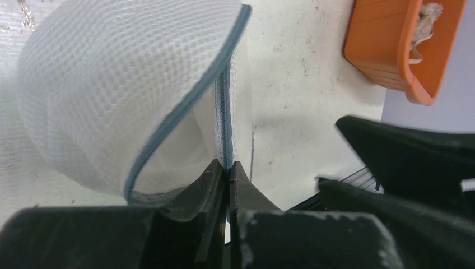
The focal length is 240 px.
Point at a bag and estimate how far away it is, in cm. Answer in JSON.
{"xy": [134, 91], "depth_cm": 11.9}
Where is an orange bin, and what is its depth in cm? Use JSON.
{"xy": [383, 21], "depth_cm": 35.1}
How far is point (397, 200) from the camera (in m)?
0.123
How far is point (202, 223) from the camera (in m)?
0.062
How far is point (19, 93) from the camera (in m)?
0.153
